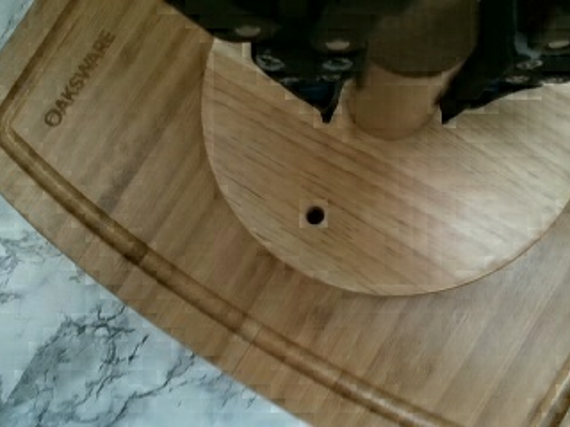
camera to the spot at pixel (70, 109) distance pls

241 millimeters from the camera.

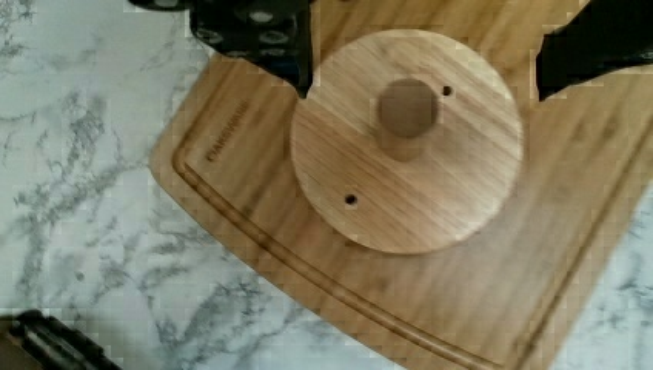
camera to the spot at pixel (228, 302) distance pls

335 millimeters from the camera.

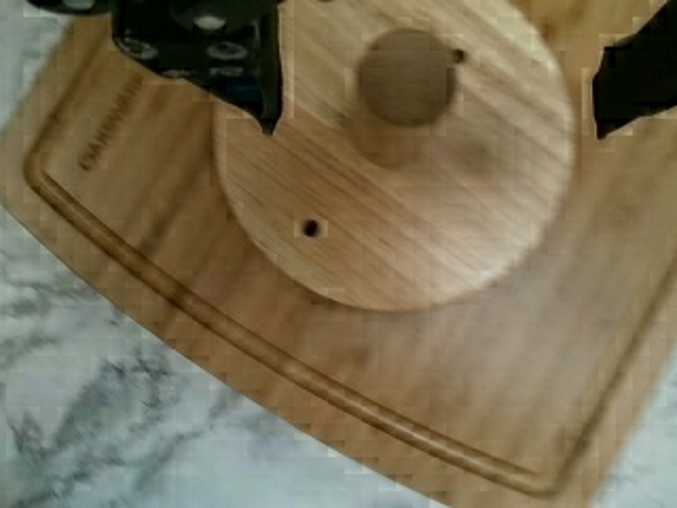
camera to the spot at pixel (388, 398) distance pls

278 millimeters from the camera.

